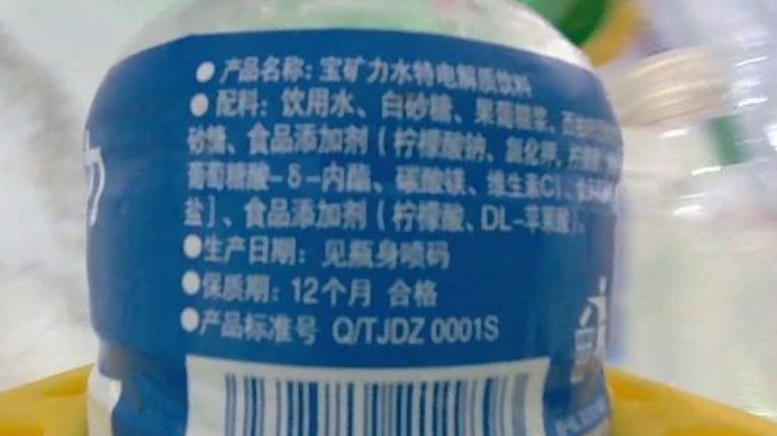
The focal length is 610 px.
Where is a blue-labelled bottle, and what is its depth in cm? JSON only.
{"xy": [355, 158], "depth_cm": 5.5}
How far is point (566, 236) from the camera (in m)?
0.063
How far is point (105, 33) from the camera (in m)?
0.152
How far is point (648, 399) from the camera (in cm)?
8.0
